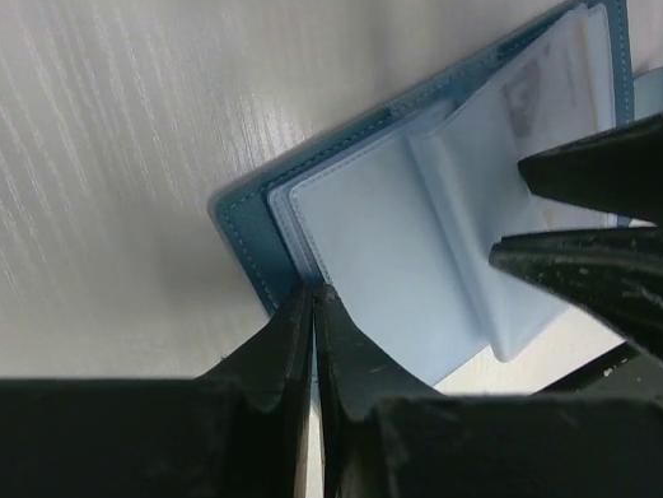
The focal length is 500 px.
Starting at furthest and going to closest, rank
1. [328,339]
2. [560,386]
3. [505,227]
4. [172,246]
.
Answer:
[560,386]
[505,227]
[172,246]
[328,339]

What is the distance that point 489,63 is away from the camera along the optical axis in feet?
0.502

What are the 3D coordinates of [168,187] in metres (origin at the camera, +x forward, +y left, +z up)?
(0.123, 0.041, 0.015)

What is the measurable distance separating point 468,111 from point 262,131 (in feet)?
0.211

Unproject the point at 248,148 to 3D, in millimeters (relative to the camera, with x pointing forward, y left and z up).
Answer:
(129, 22, 26)

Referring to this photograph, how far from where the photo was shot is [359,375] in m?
0.081

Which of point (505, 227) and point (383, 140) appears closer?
point (383, 140)

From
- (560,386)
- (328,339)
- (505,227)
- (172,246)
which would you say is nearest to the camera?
(328,339)

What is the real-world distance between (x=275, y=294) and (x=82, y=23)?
0.084m

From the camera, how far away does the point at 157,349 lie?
0.448 ft

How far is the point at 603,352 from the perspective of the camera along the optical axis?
0.255m

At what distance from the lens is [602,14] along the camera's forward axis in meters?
0.167

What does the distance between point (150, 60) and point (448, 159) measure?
0.291 ft

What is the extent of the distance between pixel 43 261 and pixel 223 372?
62 mm

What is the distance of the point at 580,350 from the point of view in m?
0.244

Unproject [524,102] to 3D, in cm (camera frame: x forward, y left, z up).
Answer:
(16.0, -6.2, 4.7)

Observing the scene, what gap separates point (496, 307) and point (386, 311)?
0.046m

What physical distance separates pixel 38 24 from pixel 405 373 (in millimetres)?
100

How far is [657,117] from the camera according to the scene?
0.125 m

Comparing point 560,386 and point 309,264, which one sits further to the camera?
point 560,386

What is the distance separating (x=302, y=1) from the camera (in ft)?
0.400

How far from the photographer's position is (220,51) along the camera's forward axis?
0.384 feet

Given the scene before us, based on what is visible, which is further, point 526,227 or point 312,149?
point 526,227
